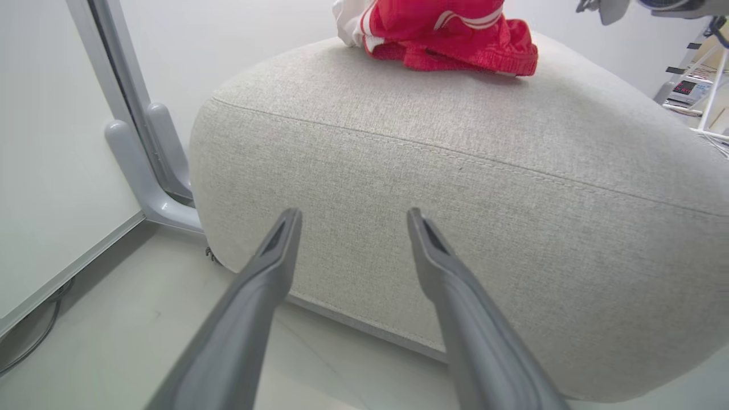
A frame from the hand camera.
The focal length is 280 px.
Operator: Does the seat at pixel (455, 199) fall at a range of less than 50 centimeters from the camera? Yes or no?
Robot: Yes.
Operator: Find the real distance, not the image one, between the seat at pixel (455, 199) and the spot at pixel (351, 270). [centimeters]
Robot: ~12.4 centimeters.
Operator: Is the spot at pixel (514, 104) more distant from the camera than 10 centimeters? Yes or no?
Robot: Yes.
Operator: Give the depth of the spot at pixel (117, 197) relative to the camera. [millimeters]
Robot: ~445 millimeters.
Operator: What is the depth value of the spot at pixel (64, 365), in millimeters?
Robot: ~355 millimeters.
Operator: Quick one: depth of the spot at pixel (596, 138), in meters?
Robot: ~0.207 meters.
